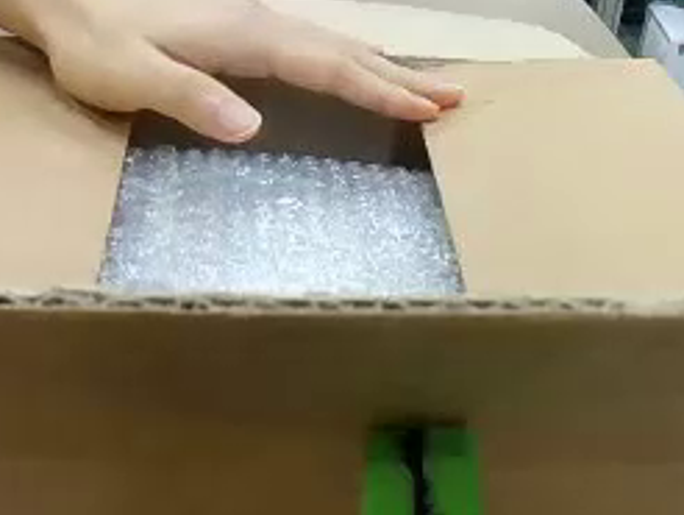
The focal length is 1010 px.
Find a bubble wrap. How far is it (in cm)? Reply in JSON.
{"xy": [254, 224], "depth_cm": 31.6}
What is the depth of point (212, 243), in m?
0.303
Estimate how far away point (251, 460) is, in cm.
20.5
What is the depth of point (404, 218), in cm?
33.2
